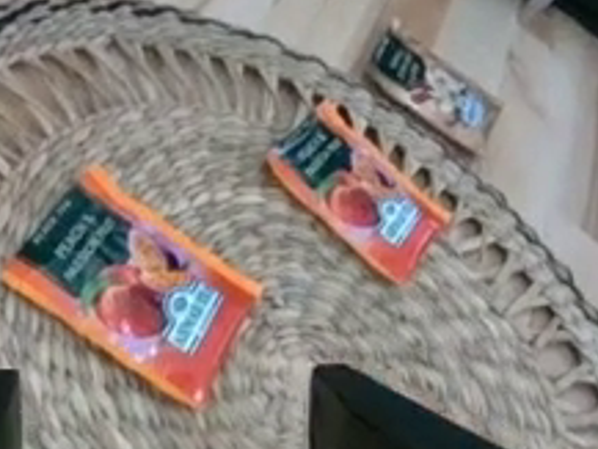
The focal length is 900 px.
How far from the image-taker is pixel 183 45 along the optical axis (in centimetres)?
39.2

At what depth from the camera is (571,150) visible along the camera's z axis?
1.755 ft

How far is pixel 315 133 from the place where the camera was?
0.398m

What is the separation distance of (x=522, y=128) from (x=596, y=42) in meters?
0.156

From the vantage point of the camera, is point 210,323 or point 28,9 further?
point 28,9

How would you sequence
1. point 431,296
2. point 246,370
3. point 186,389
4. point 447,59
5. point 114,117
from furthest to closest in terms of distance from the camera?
point 447,59 > point 431,296 > point 114,117 > point 246,370 > point 186,389

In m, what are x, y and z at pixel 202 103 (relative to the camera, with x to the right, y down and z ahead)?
(-0.041, -0.050, 0.375)

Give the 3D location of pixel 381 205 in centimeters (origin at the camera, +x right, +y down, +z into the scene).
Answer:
(3.2, -0.8, 39.2)

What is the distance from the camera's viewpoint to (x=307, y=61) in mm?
433

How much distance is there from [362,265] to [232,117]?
3.21 inches

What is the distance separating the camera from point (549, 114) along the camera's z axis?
0.546 m

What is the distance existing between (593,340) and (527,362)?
1.97 inches

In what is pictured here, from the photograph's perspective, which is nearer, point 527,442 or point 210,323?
point 210,323

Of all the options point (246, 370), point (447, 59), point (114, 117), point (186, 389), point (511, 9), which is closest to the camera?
point (186, 389)

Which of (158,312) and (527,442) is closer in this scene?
(158,312)

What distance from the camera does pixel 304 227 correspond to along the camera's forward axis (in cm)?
36.3

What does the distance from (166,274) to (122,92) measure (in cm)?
9.0

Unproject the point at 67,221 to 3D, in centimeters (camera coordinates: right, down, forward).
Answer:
(-7.7, -0.1, 29.2)

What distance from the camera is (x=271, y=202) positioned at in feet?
1.184

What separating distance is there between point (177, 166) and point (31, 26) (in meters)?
0.082

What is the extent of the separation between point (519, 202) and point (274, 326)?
0.635ft

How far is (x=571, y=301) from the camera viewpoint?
1.434 ft

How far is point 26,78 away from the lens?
1.074 feet
